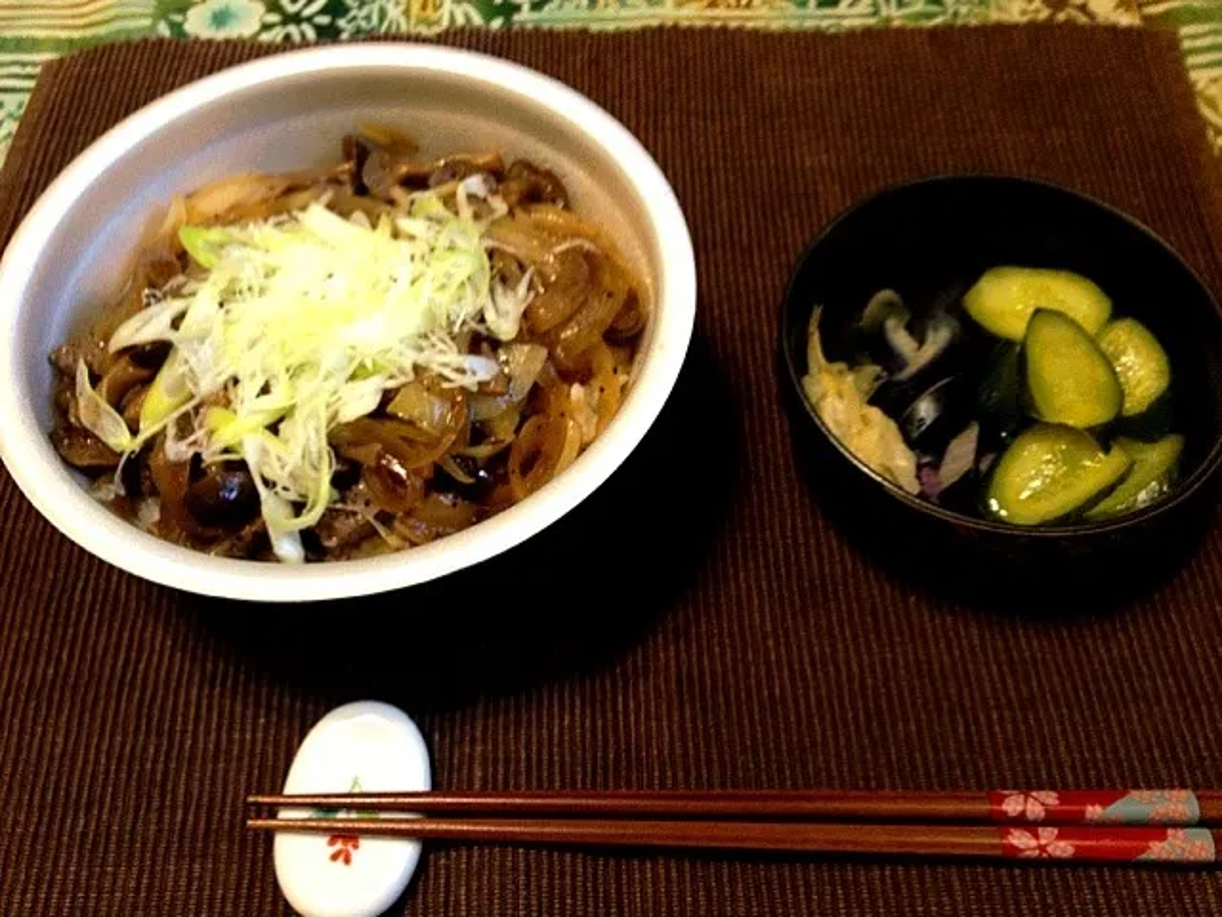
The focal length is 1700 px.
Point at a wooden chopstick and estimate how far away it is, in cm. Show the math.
Location: (789, 833)
Endpoints: (247, 826), (1217, 841)
Size in pixels = √((1217 − 247)² + (841 − 826)²) = 970 px
Actual size ≈ 21.8 cm
Depth = focal length × actual size / size in pixels = 1700 × 21.8 / 970 = 38.2 cm
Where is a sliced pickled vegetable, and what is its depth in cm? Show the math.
Location: (1033, 295)
Endpoints: (963, 298), (1110, 300)
Size in pixels = √((1110 − 963)² + (300 − 298)²) = 147 px
Actual size ≈ 3.9 cm
Depth = focal length × actual size / size in pixels = 1700 × 3.9 / 147 = 45.1 cm
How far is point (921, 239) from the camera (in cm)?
46.1
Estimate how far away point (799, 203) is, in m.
0.505
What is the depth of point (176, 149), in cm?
43.5
